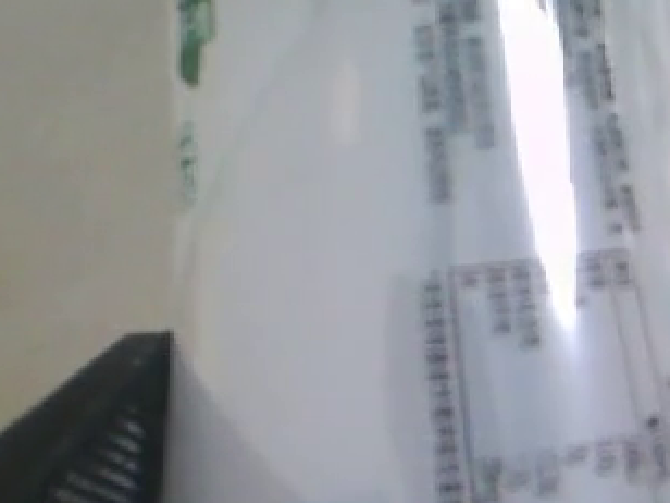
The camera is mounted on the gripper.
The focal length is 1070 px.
<question>How far away does the white-green label at (436, 207) sit from the point where this was shot (centimeters)?</question>
<answer>9.3 cm</answer>
<question>distance camera the spot at pixel (155, 51)
Measure in centimeters.</question>
<answer>16.1 cm</answer>
<question>Check the photo: how much farther is the spot at pixel (94, 325) than the spot at pixel (231, 214) (centimeters)?</question>
<answer>6.4 cm</answer>
<question>Please tell me the depth of the spot at pixel (410, 451) as seen from the camera. Measure in centimeters.</question>
<answer>9.1 cm</answer>
<question>What's the distance from my viewpoint to the spot at pixel (303, 118) (centimeters)?</question>
<answer>9.5 cm</answer>
